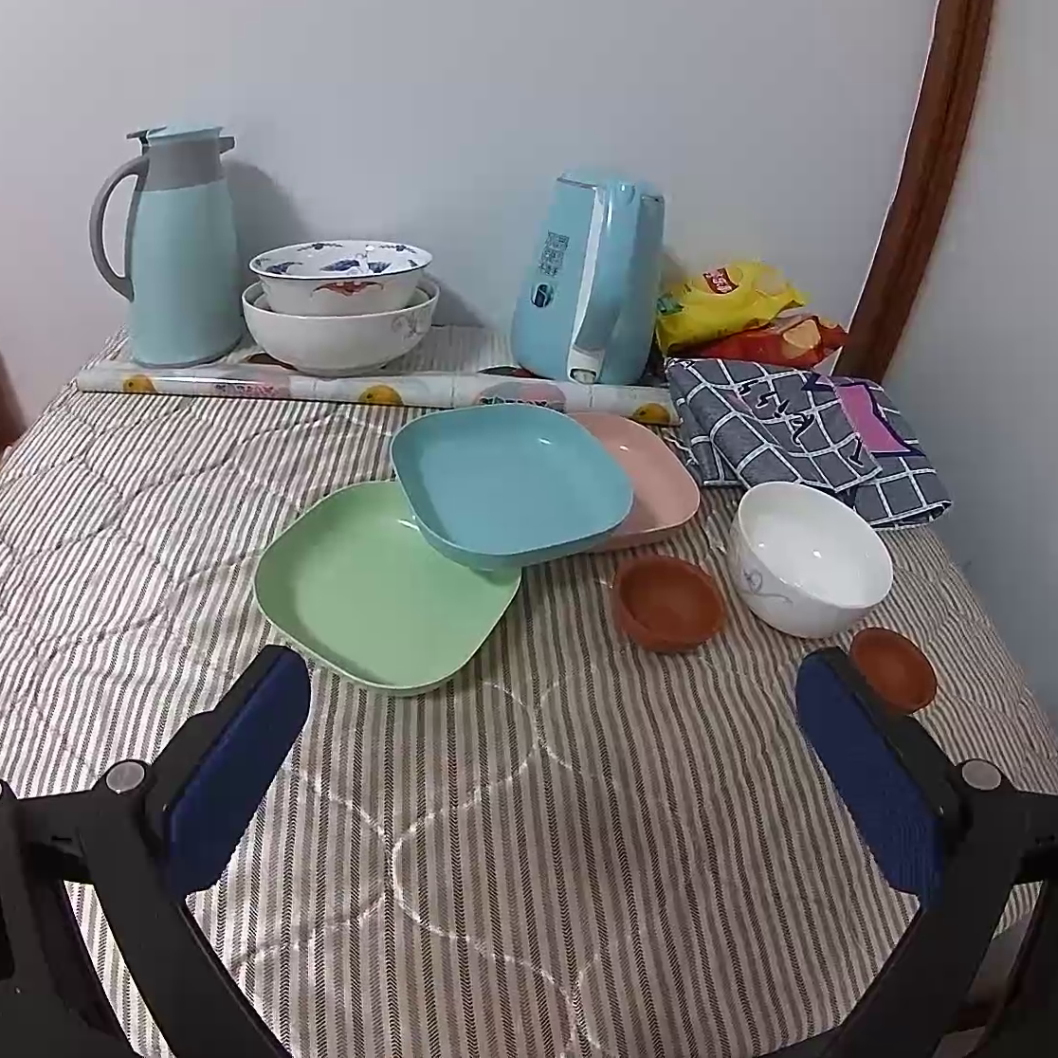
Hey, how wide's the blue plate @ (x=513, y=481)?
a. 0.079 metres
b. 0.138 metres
b.
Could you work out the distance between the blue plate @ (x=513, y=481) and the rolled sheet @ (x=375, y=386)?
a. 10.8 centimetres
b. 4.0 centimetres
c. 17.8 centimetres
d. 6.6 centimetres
c.
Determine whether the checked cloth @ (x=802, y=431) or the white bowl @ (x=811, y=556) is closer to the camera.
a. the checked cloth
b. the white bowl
b.
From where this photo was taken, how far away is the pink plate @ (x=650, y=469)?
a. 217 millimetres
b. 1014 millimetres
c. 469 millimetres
c.
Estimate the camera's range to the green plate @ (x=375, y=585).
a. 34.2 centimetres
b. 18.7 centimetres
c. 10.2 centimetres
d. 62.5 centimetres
a.
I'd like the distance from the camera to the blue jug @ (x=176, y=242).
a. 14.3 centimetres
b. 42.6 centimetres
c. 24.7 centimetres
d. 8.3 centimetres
b.
